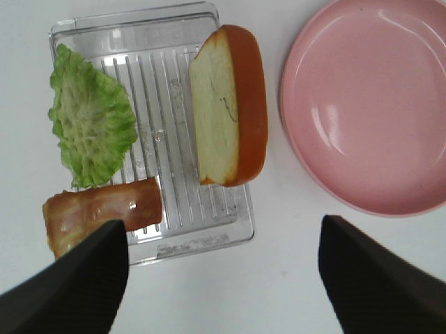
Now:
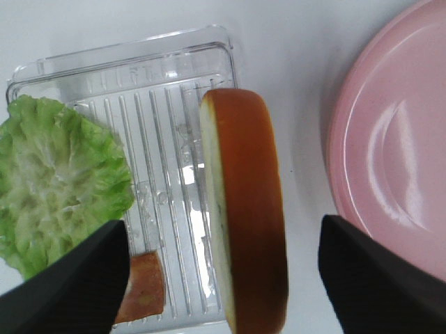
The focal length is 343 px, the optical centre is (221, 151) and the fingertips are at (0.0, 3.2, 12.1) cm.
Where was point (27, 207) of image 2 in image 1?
[67, 126]
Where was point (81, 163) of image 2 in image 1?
[96, 106]
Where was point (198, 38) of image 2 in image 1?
[193, 10]
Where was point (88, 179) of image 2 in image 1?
[102, 119]
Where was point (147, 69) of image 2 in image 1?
[149, 34]
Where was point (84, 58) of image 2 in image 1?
[104, 19]
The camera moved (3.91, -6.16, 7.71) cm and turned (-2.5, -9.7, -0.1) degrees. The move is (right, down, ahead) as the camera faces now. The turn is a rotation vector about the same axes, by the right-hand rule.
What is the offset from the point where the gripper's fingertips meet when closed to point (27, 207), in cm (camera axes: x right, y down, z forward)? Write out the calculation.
Same point in image 1: (67, 126)
Lens distortion: small
Corrected for the turn = (67, 126) rotated by (2.5, 9.7, 0.1) degrees = (132, 113)
Disparity in x = 132 − 27 = 105 px
Pixels from centre = 132 − 221 = -89 px
Depth = (focal length × move right − pixels from centre × move ahead) / disparity = (343 × 3.91 − (-89) × 7.71) / 105 = (1341.13 − (-686.19)) / 105 = 2027.32 / 105 = 19.3 cm
Right of the camera = (x − centre x) × depth / focal length = (27 − 221) × 19.3 / 343 = -10.9 cm
Down from the camera = (y − centre y) × depth / focal length = (207 − 151) × 19.3 / 343 = 3.2 cm
Offset = (right, down, depth) − fingertips = (-10.9, 3.2, 19.3) − (0.0, 3.2, 12.1) = (-10.9, 0.0, 7.2) cm
Between the fingers? no
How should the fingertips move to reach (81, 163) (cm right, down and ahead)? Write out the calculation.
Same point in image 1: (96, 106)
Lens distortion: small
Corrected for the turn = (96, 106) rotated by (2.5, 9.7, 0.1) degrees = (158, 93)
Disparity in x = 158 − 81 = 77 px
Pixels from centre = 158 − 221 = -63 px
Depth = (focal length × move right − pixels from centre × move ahead) / disparity = (343 × 3.91 − (-63) × 7.71) / 77 = (1341.13 − (-485.73)) / 77 = 1826.86 / 77 = 23.7 cm
Right of the camera = (x − centre x) × depth / focal length = (81 − 221) × 23.7 / 343 = -9.7 cm
Down from the camera = (y − centre y) × depth / focal length = (163 − 151) × 23.7 / 343 = 0.8 cm
Offset = (right, down, depth) − fingertips = (-9.7, 0.8, 23.7) − (0.0, 3.2, 12.1) = (-9.7, -2.4, 11.6) cm
Between the fingers? no
